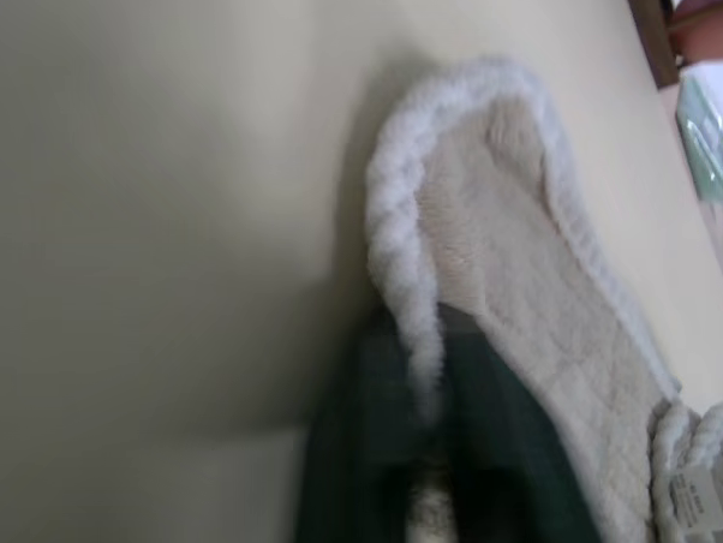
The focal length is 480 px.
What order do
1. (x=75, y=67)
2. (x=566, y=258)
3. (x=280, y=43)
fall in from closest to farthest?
(x=75, y=67), (x=280, y=43), (x=566, y=258)

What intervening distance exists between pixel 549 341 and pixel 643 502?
8.5 centimetres

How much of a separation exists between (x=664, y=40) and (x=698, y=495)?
0.385 metres

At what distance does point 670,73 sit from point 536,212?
38.6 centimetres

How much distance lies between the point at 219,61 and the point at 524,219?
0.295 ft

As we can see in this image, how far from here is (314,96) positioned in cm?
9.0

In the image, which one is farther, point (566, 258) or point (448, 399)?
point (566, 258)

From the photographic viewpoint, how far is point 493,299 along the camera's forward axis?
0.365ft

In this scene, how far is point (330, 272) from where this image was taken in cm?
8.3

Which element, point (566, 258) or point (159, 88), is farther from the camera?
point (566, 258)

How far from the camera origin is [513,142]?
13.0 cm

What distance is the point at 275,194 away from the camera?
0.080 m

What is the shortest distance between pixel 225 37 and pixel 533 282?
0.096 metres

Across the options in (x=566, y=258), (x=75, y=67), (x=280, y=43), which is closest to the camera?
(x=75, y=67)

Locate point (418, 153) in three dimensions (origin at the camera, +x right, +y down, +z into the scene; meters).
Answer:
(0.011, -0.024, 0.095)

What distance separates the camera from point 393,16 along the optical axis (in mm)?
110

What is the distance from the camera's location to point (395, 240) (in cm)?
8.4

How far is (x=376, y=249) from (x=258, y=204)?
2.2cm

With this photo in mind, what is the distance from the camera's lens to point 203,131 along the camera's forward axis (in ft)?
0.244

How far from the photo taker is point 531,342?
0.124m

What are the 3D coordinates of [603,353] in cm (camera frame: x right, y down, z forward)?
(8.3, 2.8, 16.0)

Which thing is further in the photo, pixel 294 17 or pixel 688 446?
pixel 688 446

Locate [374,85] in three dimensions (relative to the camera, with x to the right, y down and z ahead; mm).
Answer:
(3, -39, 100)
